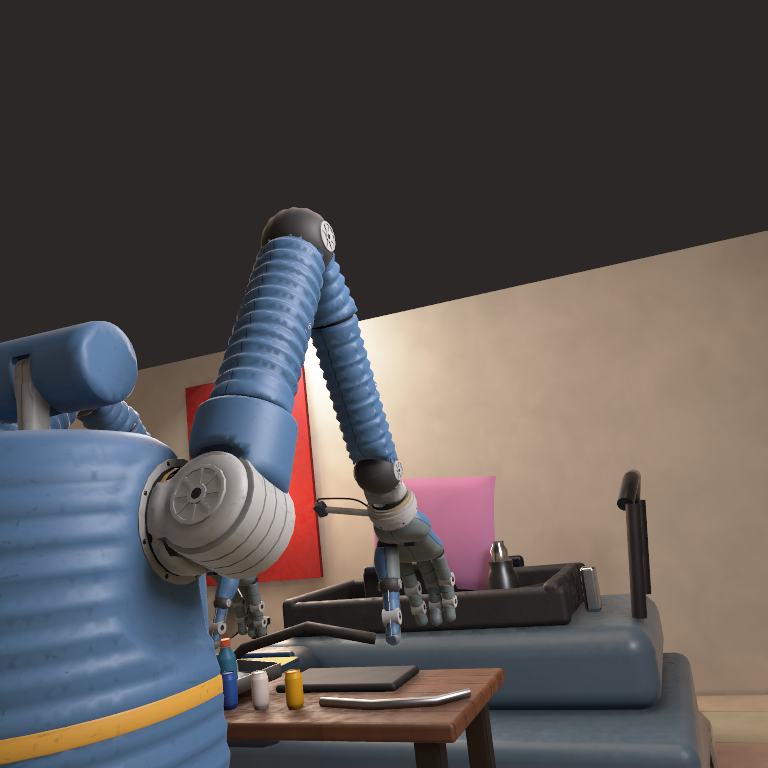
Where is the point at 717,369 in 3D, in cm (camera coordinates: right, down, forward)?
(205.9, -9.0, 429.4)

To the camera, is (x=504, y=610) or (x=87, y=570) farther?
(x=504, y=610)

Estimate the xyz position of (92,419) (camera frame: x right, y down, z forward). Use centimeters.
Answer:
(-58.4, 7.1, 139.5)

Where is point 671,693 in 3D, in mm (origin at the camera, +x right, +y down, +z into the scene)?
(1157, 1245, 2799)

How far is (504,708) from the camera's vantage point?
281.8cm

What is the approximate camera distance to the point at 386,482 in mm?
1176

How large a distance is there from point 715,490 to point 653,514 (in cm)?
38.8

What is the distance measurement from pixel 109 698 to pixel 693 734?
7.705 feet

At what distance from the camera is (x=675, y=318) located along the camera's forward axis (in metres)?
4.424

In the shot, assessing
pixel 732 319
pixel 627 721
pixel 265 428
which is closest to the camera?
pixel 265 428

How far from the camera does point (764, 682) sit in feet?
13.092

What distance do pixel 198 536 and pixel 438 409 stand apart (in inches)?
167.59

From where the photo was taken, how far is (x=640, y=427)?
4.419 meters

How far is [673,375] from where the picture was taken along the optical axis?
4385 mm

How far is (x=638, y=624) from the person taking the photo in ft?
9.155

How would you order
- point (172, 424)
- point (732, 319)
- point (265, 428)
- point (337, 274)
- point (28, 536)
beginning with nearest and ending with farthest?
point (28, 536) < point (265, 428) < point (337, 274) < point (732, 319) < point (172, 424)

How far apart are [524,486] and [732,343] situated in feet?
5.146

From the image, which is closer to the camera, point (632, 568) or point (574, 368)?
point (632, 568)

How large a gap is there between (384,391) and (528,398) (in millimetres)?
1058

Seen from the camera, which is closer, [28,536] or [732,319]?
[28,536]

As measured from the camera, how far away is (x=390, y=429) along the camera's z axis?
5.063 m

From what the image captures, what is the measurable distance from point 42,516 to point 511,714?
8.278ft

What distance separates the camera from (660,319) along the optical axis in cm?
445.8
